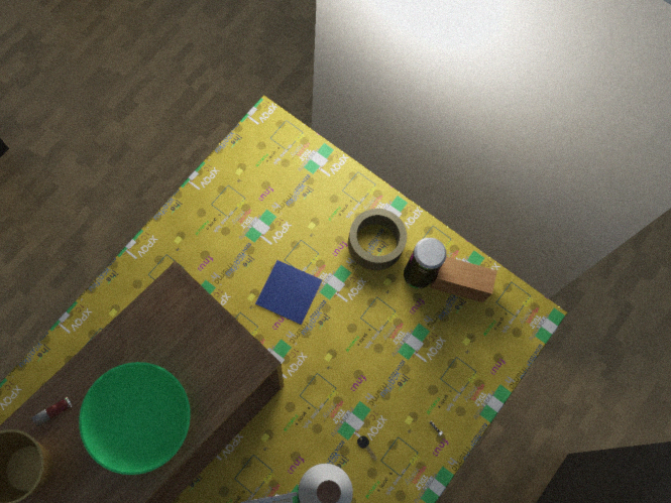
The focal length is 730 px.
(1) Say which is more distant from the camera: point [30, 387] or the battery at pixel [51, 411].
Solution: point [30, 387]
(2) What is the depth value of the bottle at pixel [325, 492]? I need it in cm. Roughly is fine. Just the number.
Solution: 91
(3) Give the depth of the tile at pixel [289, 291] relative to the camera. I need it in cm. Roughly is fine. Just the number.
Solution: 129
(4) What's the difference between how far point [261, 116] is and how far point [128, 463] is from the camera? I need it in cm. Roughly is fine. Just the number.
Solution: 46
